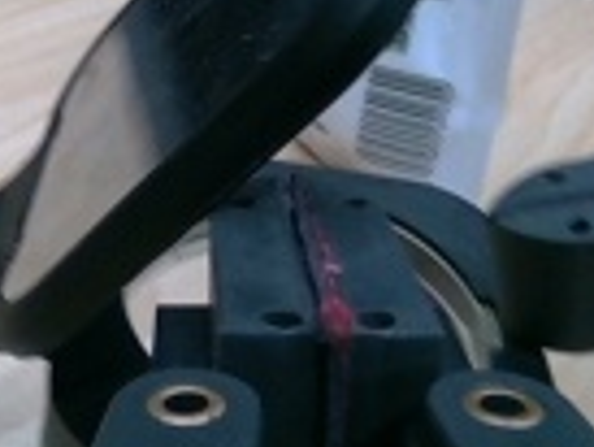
Which is the far one, pixel 526,62 or the collar near 448,240?
Answer: pixel 526,62
How much further away from here is pixel 54,288 than pixel 279,358, in inches? A rough figure will do.
Answer: 1
Ranking pixel 509,206 and pixel 383,444 by distance from the camera, which comes out farther?
Answer: pixel 509,206
camera to pixel 127,423 distance pls
In inches, please. A rough figure will do.
Answer: 3
distance from camera to pixel 145,444, in inches? A rough figure will do.
Answer: 3
Next, the distance between the collar near 448,240 and pixel 383,444. In inches, please. A rough figure will do.
Answer: 4
